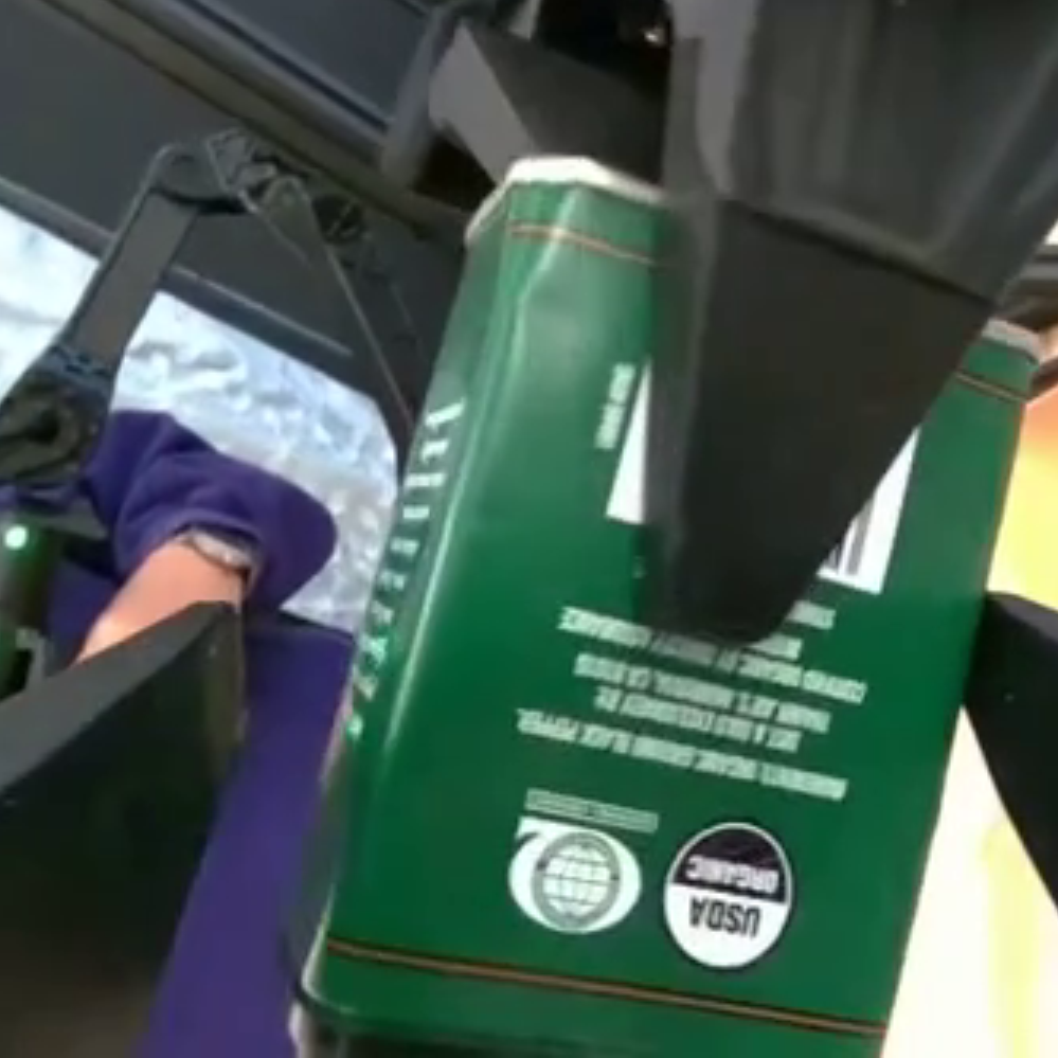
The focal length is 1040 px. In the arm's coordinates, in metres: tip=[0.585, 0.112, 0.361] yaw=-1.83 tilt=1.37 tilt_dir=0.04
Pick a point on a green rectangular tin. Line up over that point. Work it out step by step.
Green rectangular tin: at (595, 678)
Spot straight below the gripper: right of the picture
Offset right in the picture ≈ 0.010 m (measured in the arm's xy plane; from this camera angle, the point appears left of the landing spot)
Offset up in the picture ≈ -0.016 m
Picture right, in the arm's axes = (cos(yaw), sin(yaw)) = (cos(-1.83), sin(-1.83)) = (-0.256, -0.967)
Picture up, in the arm's axes = (-sin(yaw), cos(yaw)) = (0.967, -0.256)
Move = offset right × picture right + offset up × picture up = 0.010 × (-0.256, -0.967) + (-0.016) × (0.967, -0.256) = (-0.018, -0.006) m
Goal = tip + move = (0.585, 0.112) + (-0.018, -0.006) = (0.567, 0.106) m
Distance to move = √((-0.018)² + (-0.006)²) = 0.019 m
Already lined up (within 0.02 m)? 0.019 < 0.02, so yes
